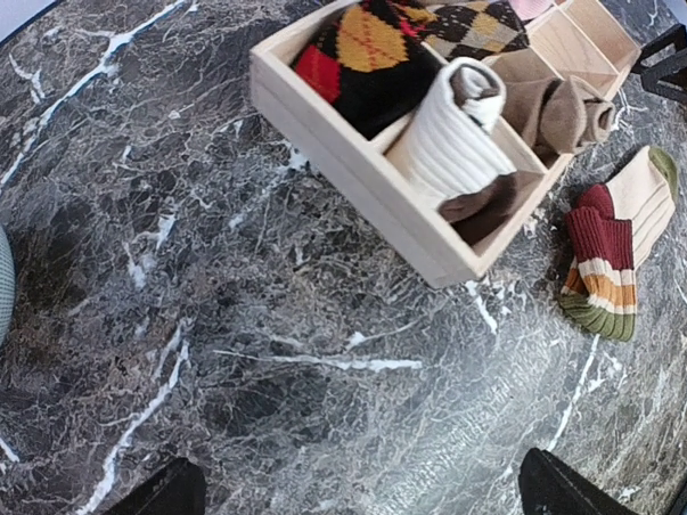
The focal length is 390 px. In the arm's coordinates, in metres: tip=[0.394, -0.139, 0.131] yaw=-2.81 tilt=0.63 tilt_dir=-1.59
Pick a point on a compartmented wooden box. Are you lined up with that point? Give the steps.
Compartmented wooden box: at (575, 39)
Spot straight below the gripper: (313, 409)
Offset right in the image: about 0.192 m
Offset up in the image: about 0.254 m
Image right, in the arm's axes = (cos(yaw), sin(yaw)) = (cos(-2.81), sin(-2.81)) = (-0.946, -0.326)
Image up, in the arm's axes = (-sin(yaw), cos(yaw)) = (0.326, -0.946)
Move = offset right * image right + offset up * image up = 0.192 * (-0.946, -0.326) + 0.254 * (0.326, -0.946) = (-0.099, -0.303) m
Goal = tip + move = (0.394, -0.139) + (-0.099, -0.303) = (0.295, -0.442) m
Length of the move = sqrt((-0.099)^2 + (-0.303)^2) = 0.319 m
Lined up (within 0.02 m)? 0.319 >= 0.02, so no
